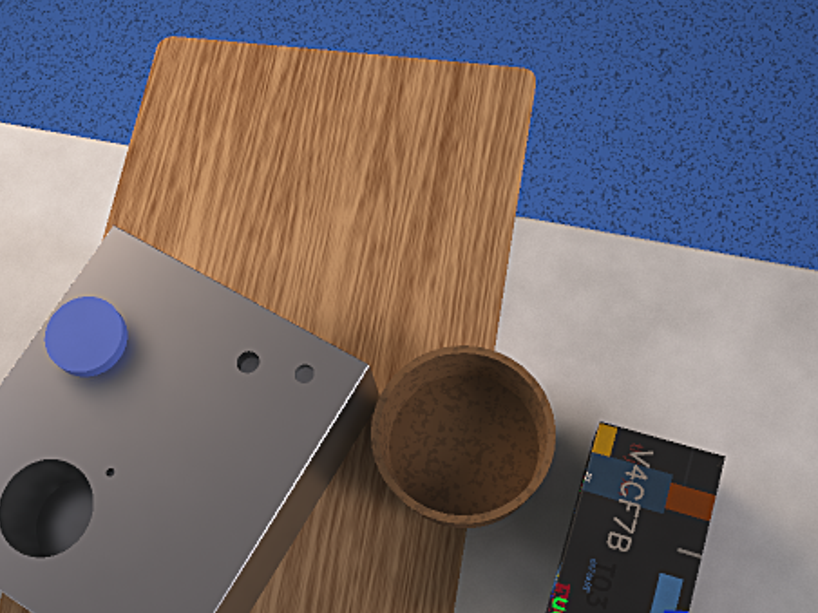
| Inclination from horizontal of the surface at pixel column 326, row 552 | 0 deg |
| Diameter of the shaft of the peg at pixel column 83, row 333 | 1.6 in |
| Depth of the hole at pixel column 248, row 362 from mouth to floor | 0.4 in |
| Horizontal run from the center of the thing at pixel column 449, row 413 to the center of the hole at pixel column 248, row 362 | 4.4 in |
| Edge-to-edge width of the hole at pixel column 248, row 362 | 0.5 in |
